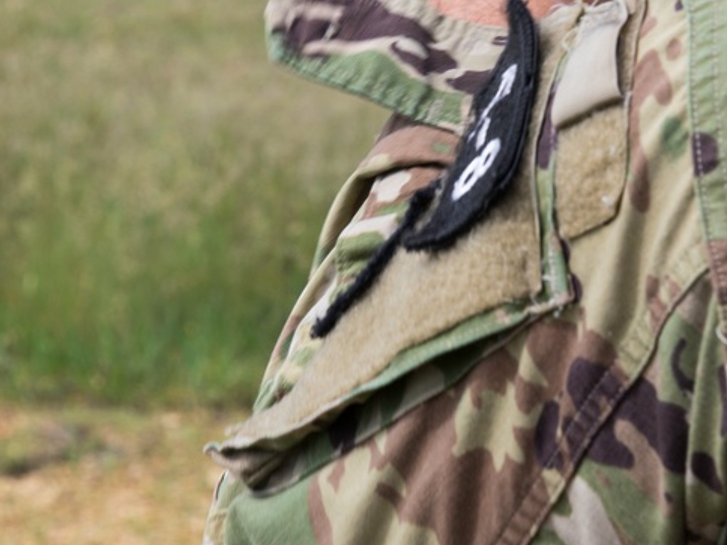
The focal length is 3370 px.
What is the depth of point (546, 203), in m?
1.378
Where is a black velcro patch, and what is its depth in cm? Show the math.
Position in the image: (485, 138)
Opposite edges: (434, 251), (535, 21)
Size in pixels = sqrt((535 - 434)^2 + (251 - 21)^2) = 251 px
Physical size ≈ 10.5 cm
Depth = focal length * physical size / size in pixels = 3370 * 10.5 / 251 = 141.0 cm
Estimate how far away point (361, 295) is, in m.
1.444
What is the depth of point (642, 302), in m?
1.359
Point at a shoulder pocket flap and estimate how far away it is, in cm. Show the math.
Position in the image: (415, 322)
Opposite edges: (226, 457), (535, 231)
Size in pixels = sqrt((535 - 226)^2 + (457 - 231)^2) = 383 px
Physical size ≈ 15.9 cm
Depth = focal length * physical size / size in pixels = 3370 * 15.9 / 383 = 139.9 cm
